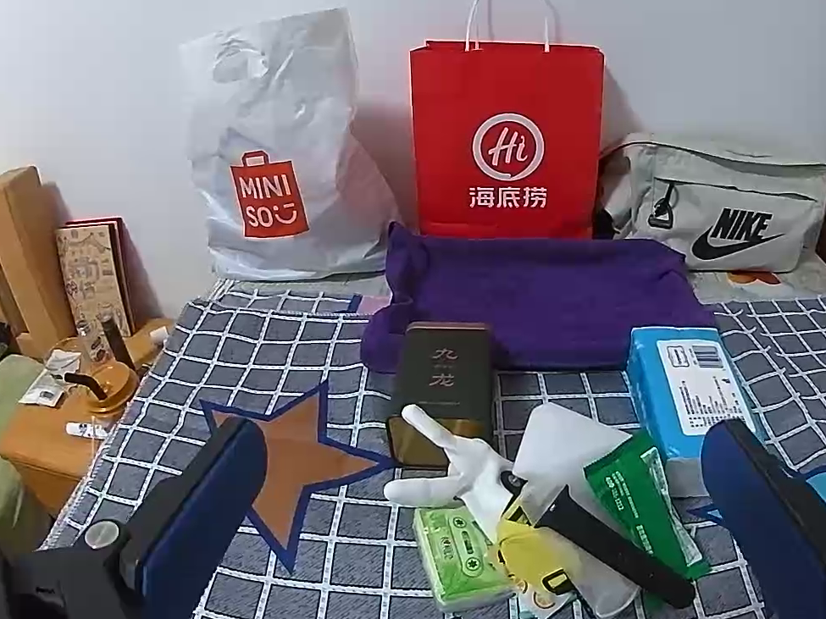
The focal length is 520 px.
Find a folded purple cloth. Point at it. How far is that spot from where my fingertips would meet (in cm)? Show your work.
Where the fingertips would meet: at (484, 410), depth ≈ 13.1 cm
Folded purple cloth: at (537, 296), depth ≈ 61.2 cm
Ahead = object depth − fingertip depth = 61.2 − 13.1 = 48.1 cm
Right of the fingertips ≈ 6.1 cm
Down from the fingertips ≈ -0.9 cm
Straight-line distance = √(ahead² + right² + down²) = √(48.1² + 6.1² + (-0.9)²) = 48.5 cm
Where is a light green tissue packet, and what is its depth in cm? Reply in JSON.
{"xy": [461, 550], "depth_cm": 30.4}
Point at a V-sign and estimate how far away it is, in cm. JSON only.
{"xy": [452, 470], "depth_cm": 35.3}
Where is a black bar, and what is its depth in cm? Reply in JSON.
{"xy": [613, 550], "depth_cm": 28.9}
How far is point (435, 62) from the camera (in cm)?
56.3
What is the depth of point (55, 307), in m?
0.732
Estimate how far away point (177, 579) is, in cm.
6.3
